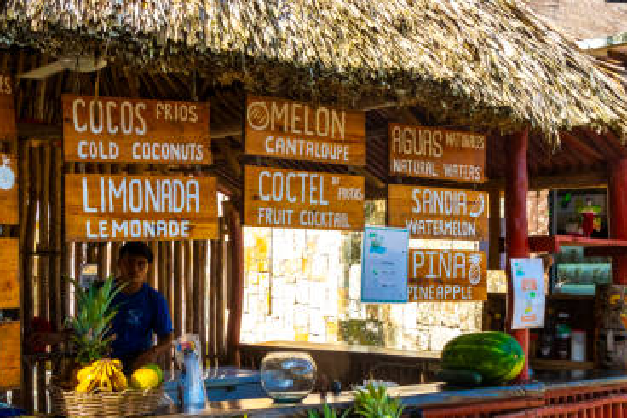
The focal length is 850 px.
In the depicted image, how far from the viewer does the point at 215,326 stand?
8.88 meters

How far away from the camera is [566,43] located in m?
5.83

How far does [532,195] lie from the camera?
11.5m

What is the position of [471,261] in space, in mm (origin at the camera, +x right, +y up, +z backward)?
(994, -334, -5349)

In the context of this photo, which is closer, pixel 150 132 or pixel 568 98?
pixel 150 132

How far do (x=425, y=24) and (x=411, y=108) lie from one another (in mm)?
1440

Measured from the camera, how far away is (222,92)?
6.19m

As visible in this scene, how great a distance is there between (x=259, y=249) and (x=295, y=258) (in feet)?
2.01

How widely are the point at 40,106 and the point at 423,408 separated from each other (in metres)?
3.87

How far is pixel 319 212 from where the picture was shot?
460 centimetres

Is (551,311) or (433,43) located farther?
(551,311)

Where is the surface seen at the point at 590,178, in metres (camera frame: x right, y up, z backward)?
(2.05, 0.23, -6.31)

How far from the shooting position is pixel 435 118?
5524mm

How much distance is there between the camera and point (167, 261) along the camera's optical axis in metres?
8.22

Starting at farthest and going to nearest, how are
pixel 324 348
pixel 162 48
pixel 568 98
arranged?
pixel 324 348 > pixel 568 98 > pixel 162 48

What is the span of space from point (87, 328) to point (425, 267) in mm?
2187

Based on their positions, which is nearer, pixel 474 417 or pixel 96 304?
pixel 96 304

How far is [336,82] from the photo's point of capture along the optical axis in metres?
4.12

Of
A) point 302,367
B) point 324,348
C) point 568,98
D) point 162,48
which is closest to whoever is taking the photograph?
point 162,48

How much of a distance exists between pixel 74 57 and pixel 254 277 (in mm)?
7936

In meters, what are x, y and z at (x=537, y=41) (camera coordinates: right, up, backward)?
(1.44, 1.07, -5.53)

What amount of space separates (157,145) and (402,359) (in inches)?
190

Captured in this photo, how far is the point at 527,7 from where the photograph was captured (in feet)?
19.4
